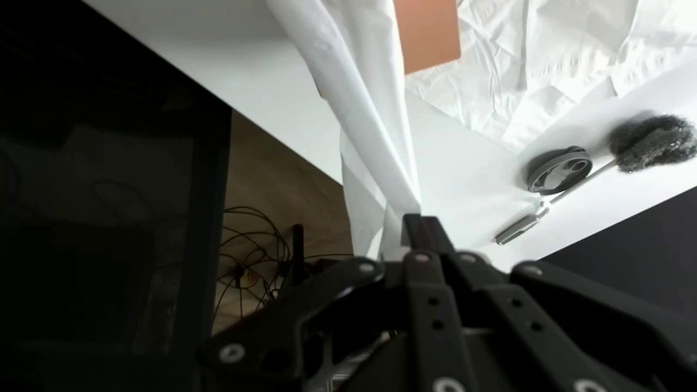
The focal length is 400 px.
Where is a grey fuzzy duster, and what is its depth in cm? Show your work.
Location: (653, 142)
Endpoints: (649, 118), (658, 166)
Apparent size = √((658 - 649)² + (166 - 118)²) = 49 px
Real size ≈ 6.4 cm
Depth = focal length · real size / apparent size = 400 · 6.4 / 49 = 52.2 cm
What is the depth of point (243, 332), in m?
0.092
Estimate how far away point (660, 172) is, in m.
0.619
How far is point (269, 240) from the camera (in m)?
1.854
